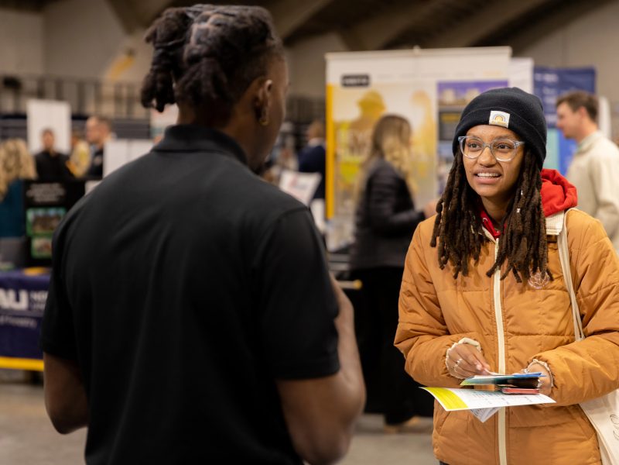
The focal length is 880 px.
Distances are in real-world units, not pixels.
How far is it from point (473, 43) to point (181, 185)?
1999 centimetres

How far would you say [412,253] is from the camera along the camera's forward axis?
2039 millimetres

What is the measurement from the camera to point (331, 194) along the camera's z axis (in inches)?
244

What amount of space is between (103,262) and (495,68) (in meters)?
4.89

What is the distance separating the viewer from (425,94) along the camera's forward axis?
5.89 meters

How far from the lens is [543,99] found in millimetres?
10125

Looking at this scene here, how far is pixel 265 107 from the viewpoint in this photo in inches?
51.1

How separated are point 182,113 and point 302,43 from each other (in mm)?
19867

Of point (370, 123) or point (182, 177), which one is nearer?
point (182, 177)

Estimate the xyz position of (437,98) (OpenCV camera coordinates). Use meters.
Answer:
(0.85, -0.89, 5.88)

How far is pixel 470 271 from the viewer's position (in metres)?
1.92

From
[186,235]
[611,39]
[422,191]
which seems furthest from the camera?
[611,39]

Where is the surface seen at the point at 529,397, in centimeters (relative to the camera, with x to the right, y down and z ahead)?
(43, 32, 173)

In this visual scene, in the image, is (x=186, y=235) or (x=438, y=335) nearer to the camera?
(x=186, y=235)

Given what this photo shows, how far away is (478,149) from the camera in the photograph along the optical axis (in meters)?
1.95

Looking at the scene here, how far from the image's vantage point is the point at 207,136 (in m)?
1.28

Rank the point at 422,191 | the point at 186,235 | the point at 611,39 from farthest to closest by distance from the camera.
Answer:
the point at 611,39 > the point at 422,191 > the point at 186,235

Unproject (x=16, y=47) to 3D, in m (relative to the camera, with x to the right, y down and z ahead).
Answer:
(-5.43, -3.42, 16.42)

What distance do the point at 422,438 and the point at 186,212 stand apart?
384 centimetres

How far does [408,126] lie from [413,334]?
113 inches

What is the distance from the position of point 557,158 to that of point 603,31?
11.5m

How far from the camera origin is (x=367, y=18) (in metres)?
19.9

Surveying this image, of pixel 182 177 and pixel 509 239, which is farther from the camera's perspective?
pixel 509 239
